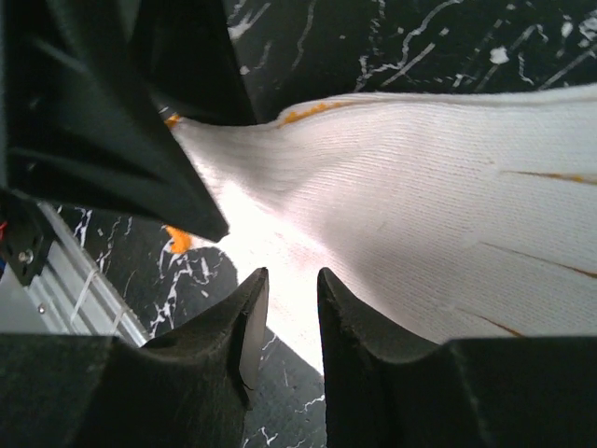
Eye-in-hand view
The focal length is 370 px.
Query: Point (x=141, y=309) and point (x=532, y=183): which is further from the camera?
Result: Point (x=141, y=309)
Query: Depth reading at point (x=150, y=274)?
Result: 26.7 cm
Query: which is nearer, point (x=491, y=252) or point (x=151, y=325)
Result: Point (x=491, y=252)
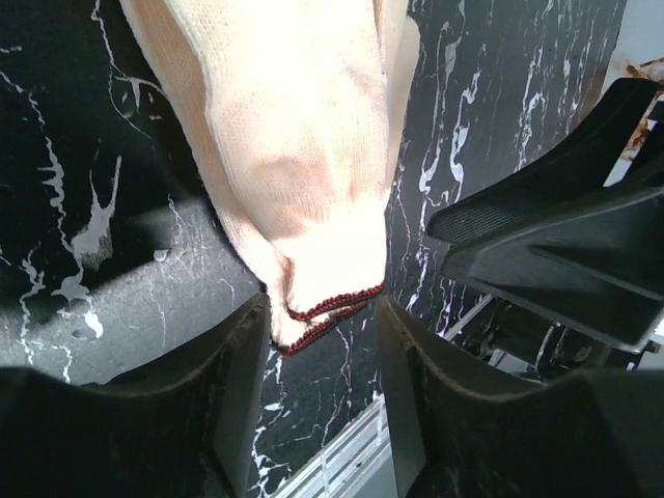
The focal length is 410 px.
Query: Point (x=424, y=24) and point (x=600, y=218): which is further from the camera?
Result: Point (x=424, y=24)
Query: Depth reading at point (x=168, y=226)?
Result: 15.2 cm
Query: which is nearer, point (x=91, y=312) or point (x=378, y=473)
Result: Point (x=91, y=312)
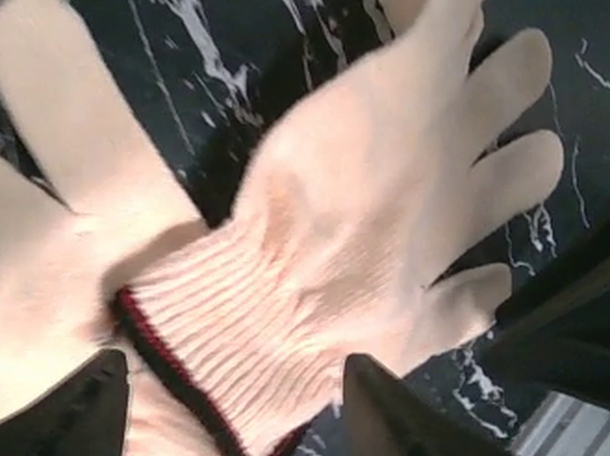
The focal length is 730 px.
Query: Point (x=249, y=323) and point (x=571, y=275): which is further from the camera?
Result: Point (x=571, y=275)
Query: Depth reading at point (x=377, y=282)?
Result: 25.2 cm
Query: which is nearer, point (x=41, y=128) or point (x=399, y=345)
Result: Point (x=41, y=128)
